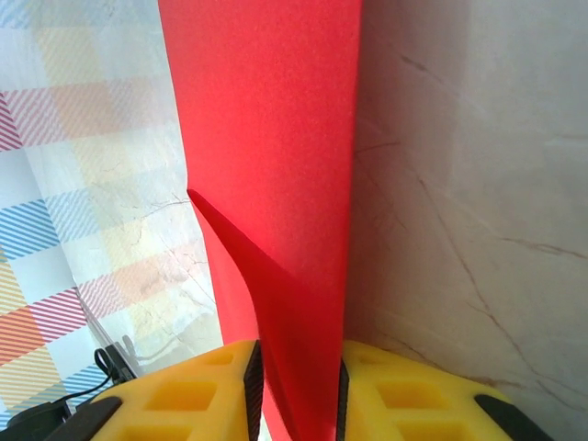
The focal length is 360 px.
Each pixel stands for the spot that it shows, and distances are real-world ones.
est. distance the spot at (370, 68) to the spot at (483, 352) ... 5.8 centimeters.
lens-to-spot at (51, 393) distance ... 68.3 centimeters.
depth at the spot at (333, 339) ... 8.1 centimeters.
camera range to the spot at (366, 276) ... 8.5 centimeters.
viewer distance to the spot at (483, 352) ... 6.8 centimeters.
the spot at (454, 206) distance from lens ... 6.3 centimeters.
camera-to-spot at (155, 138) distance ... 15.2 centimeters.
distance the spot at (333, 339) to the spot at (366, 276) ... 1.6 centimeters.
